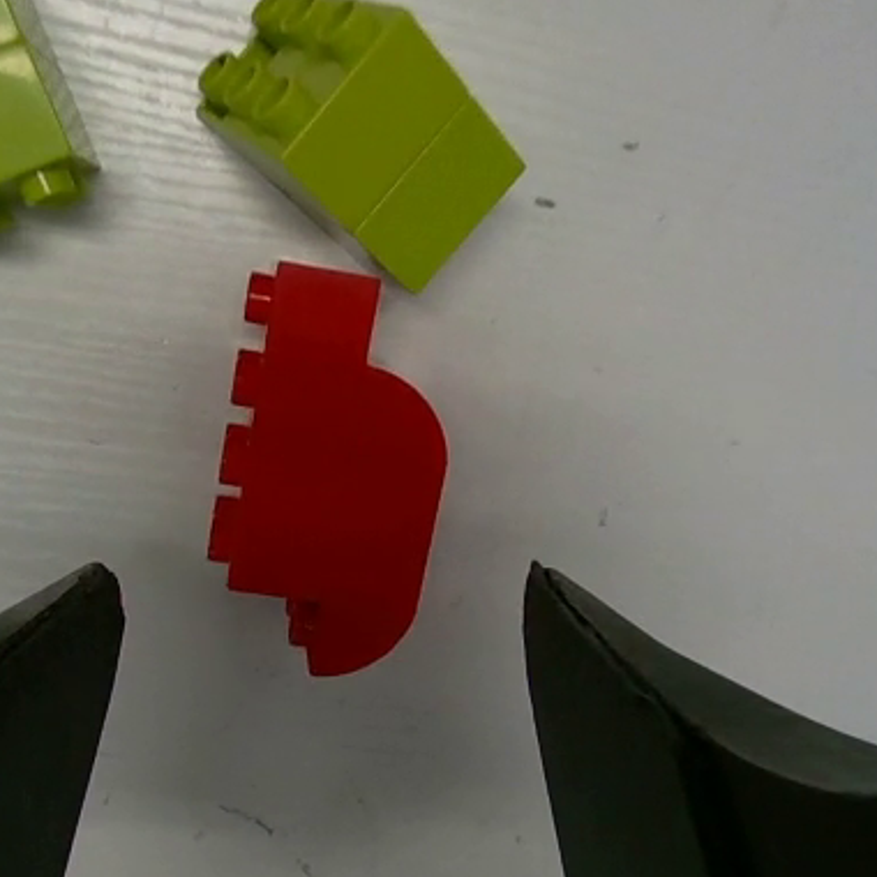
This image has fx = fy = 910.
What is the length of the green brick at (467, 167) at its widest or tallest, whichever is longer in cm? Roughly is fine.

3

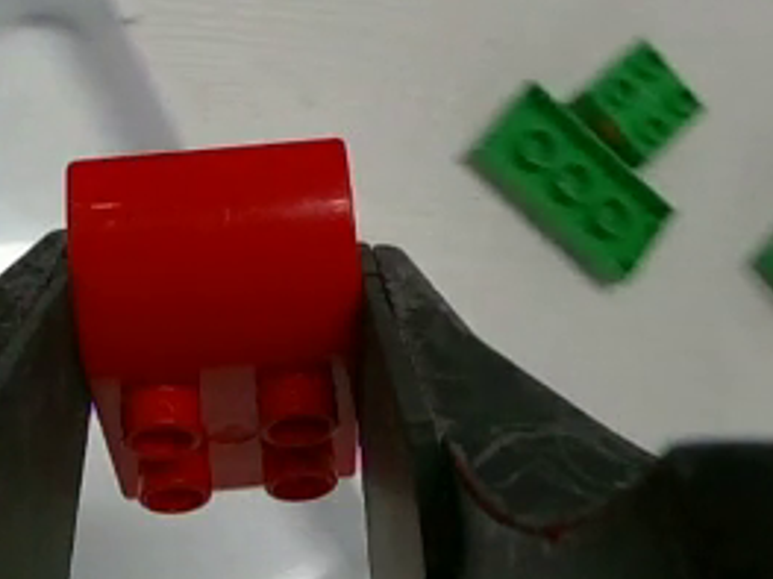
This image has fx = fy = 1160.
What is the length of the green lego at (562, 177) at its widest or tallest, whichever is longer in cm? Roughly is fine.

6

